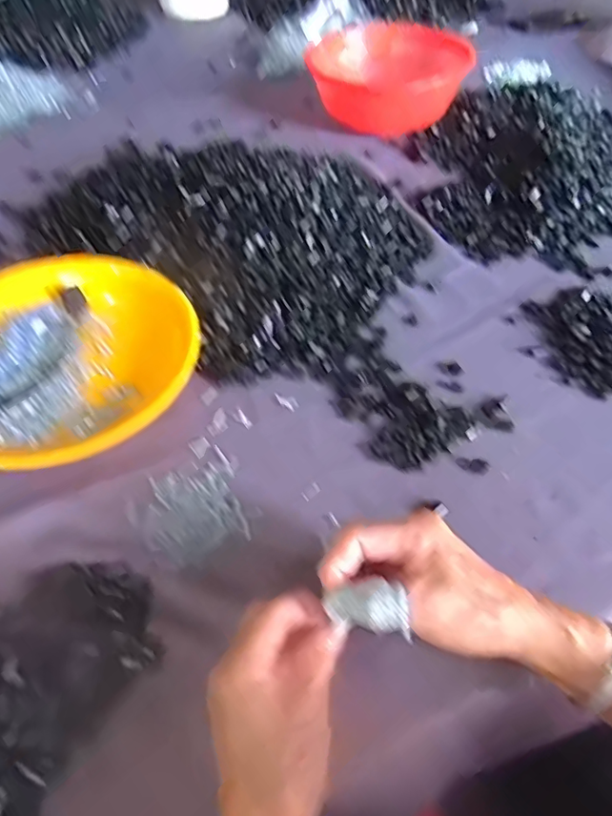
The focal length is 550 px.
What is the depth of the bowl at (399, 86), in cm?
81.4
